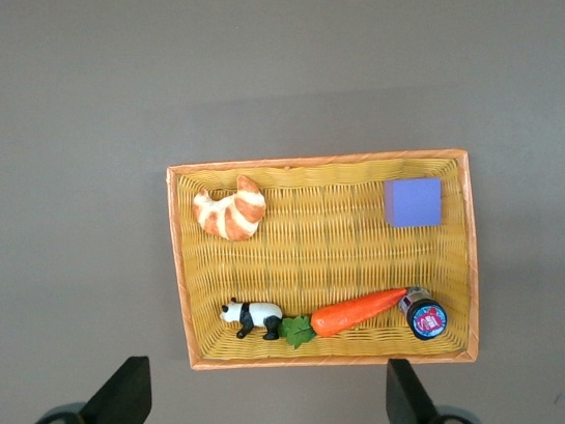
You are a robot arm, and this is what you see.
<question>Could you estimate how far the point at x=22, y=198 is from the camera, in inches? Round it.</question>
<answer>25 in.</answer>
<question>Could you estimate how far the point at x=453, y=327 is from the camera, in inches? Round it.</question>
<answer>21 in.</answer>
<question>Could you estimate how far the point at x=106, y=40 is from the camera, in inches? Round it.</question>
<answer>24 in.</answer>
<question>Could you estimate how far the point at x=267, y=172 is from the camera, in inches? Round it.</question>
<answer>22 in.</answer>
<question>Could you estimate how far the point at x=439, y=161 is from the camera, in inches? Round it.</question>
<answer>21 in.</answer>
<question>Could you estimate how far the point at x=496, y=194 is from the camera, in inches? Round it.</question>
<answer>22 in.</answer>
